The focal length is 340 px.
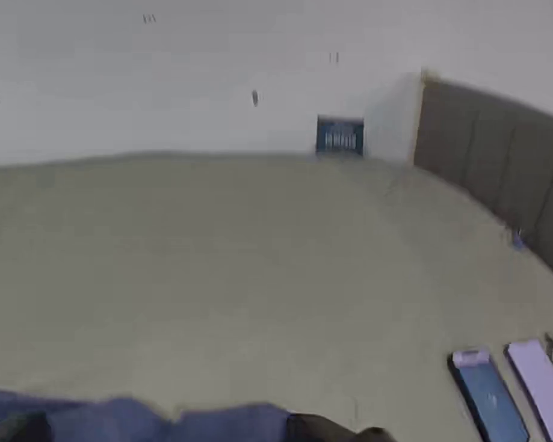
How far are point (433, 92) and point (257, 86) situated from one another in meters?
0.585

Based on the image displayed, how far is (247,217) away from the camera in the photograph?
2.183ft

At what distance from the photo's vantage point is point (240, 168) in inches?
37.75

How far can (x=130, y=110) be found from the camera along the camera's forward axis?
1.064m

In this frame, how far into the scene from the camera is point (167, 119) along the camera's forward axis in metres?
1.099

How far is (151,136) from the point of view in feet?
3.655

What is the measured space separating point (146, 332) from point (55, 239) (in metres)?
0.308

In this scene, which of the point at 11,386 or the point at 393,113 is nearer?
the point at 11,386

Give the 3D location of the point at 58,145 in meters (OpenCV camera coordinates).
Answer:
(-0.771, -0.305, 1.058)

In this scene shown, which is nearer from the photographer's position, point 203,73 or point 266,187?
point 266,187

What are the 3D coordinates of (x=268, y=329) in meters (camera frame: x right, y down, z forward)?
(-0.007, 0.130, 0.403)

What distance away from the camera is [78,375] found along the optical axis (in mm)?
290

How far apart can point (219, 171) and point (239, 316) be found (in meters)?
0.576

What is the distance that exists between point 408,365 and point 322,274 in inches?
7.54

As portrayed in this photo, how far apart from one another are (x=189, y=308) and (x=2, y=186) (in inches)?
30.97

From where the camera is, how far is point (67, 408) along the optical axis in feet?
0.826

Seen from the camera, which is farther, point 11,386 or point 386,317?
point 386,317

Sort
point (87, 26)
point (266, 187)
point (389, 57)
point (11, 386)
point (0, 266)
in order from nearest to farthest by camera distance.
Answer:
point (11, 386) < point (0, 266) < point (266, 187) < point (87, 26) < point (389, 57)

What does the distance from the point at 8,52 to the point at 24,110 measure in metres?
0.241

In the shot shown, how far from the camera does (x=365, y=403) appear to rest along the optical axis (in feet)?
1.070

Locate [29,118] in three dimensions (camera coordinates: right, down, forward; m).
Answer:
(-0.867, -0.416, 0.993)

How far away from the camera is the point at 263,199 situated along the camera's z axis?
75.3 centimetres

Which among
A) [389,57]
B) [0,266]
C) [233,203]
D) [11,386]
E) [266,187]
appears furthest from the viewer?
[389,57]
